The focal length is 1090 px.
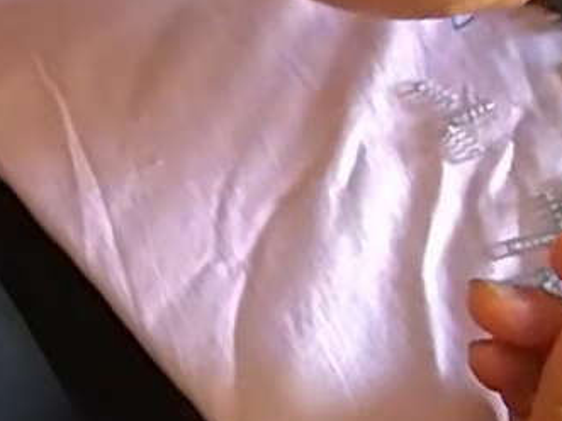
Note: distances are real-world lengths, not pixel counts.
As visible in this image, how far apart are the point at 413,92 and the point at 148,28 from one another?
8.6 centimetres

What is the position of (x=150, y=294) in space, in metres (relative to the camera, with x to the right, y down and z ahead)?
(-0.038, 0.024, 0.318)

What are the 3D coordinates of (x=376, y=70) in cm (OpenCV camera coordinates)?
(2.9, -4.3, 33.5)

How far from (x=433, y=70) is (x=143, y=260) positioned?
10.6cm

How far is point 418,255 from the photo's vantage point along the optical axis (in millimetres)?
318

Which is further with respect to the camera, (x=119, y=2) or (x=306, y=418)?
(x=119, y=2)

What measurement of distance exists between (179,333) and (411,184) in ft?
0.267

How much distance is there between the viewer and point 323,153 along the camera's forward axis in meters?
0.328

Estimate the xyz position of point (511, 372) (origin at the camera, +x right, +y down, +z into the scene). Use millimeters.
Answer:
(58, 40, 272)

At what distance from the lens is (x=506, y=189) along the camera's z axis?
32.3 cm

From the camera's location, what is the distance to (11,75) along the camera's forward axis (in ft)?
1.108

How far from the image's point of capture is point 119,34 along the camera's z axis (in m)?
0.342

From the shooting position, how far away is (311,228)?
12.62 inches

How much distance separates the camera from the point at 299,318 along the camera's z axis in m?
0.311

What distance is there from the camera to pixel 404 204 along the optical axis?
1.060 ft

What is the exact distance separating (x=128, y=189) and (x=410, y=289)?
8.9 centimetres

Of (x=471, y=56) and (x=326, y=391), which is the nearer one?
(x=326, y=391)

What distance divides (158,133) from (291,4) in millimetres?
59

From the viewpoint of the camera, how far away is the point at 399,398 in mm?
303
